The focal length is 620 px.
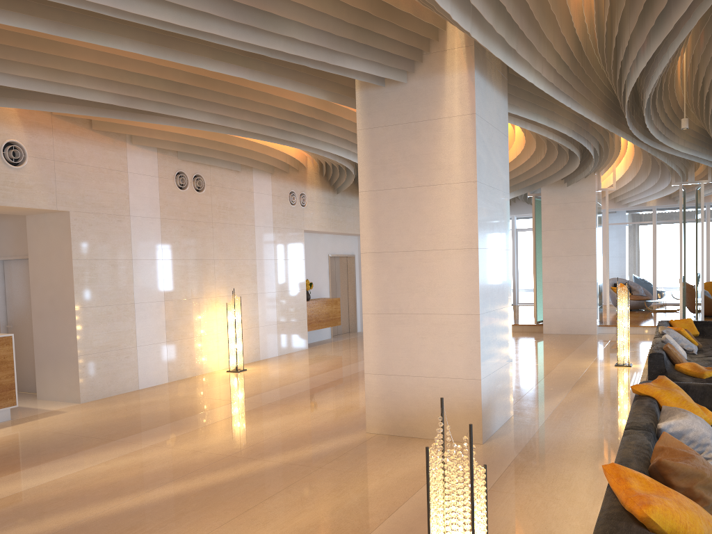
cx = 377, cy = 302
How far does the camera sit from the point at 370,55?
553 centimetres

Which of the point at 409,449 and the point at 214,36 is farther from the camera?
the point at 409,449

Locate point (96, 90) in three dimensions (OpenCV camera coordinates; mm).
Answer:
(-2868, -2162, 6293)

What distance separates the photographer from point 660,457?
3.50 m

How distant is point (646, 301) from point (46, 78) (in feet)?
54.8

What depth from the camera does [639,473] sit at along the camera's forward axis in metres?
3.09

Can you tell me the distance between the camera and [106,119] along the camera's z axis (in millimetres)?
8434

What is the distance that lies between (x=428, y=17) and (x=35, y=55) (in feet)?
11.8

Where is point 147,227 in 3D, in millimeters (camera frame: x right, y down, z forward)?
(-3518, -1158, 9448)

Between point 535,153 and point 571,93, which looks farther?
point 535,153

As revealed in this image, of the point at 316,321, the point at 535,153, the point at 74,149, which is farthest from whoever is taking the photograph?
the point at 316,321

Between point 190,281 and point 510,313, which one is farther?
point 190,281

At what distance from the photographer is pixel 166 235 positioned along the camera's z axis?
32.1ft

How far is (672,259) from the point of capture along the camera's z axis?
20654mm

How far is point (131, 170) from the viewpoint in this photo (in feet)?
30.0

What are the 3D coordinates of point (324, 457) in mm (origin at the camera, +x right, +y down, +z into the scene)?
(-486, 1419, 5660)

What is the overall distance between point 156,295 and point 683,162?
10482mm

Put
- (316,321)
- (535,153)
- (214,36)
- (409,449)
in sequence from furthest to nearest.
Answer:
(316,321) → (535,153) → (409,449) → (214,36)

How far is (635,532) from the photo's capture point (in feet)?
8.36

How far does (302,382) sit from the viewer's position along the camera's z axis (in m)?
9.45

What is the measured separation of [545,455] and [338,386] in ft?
13.4

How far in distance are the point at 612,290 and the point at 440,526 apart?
1785 cm

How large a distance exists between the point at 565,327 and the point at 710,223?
8.83 meters
